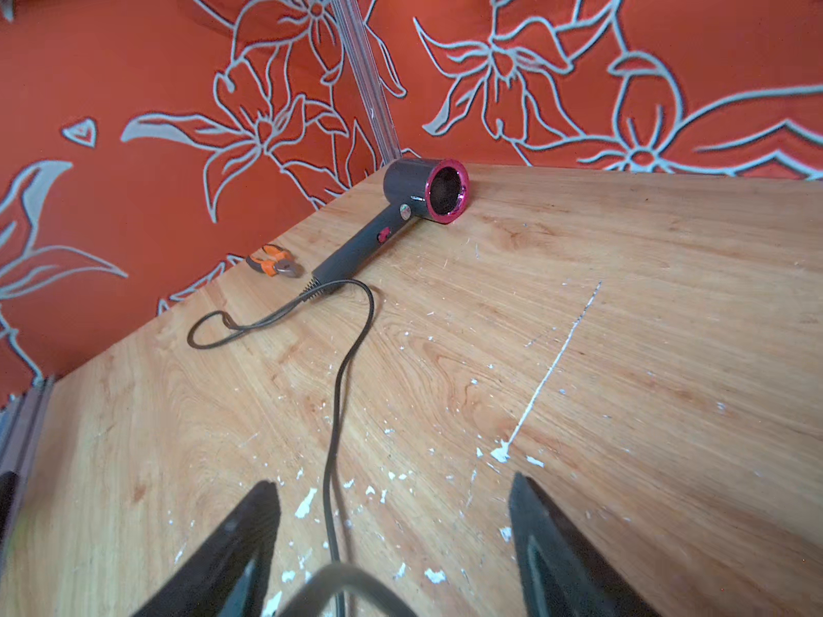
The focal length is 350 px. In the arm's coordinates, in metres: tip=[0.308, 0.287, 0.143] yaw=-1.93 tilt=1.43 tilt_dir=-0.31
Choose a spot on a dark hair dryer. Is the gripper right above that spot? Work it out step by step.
Dark hair dryer: at (425, 185)
Going straight down, the gripper lands: below the picture
Gap right in the picture ≈ 0.016 m
Gap up in the picture ≈ 0.390 m
Picture right, in the arm's axes = (cos(yaw), sin(yaw)) = (cos(-1.93), sin(-1.93)) = (-0.352, -0.936)
Picture up, in the arm's axes = (-sin(yaw), cos(yaw)) = (0.936, -0.352)
Move = gap right × picture right + gap up × picture up = 0.016 × (-0.352, -0.936) + 0.390 × (0.936, -0.352) = (0.359, -0.152) m
Target = tip + move = (0.308, 0.287) + (0.359, -0.152) = (0.667, 0.135) m
Distance to move = √(0.359² + (-0.152)²) = 0.390 m
Lined up (within 0.02 m)? 0.390 ≥ 0.02, so no
